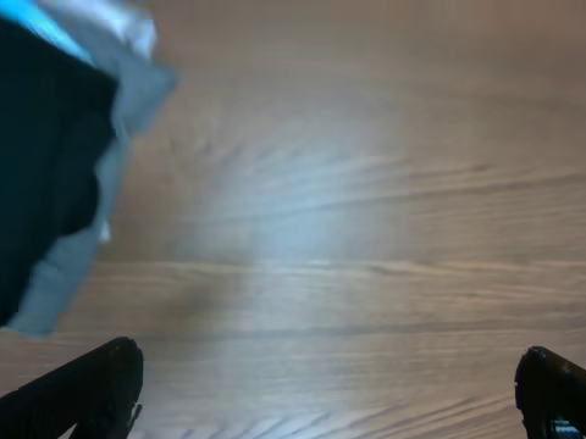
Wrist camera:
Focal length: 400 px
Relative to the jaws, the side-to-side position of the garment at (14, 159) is 8.0 inches left.
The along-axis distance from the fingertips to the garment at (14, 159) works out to 6.7 inches.
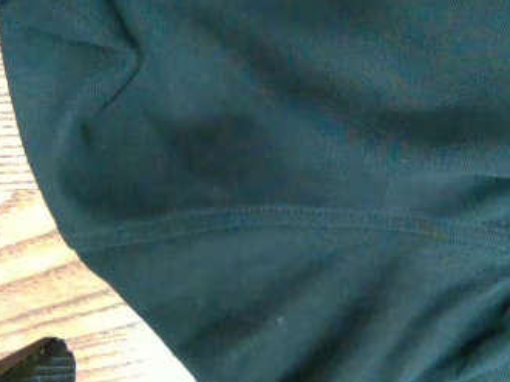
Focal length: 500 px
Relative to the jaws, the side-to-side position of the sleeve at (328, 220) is 0.2 inches right.
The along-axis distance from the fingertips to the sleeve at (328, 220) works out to 3.6 inches.
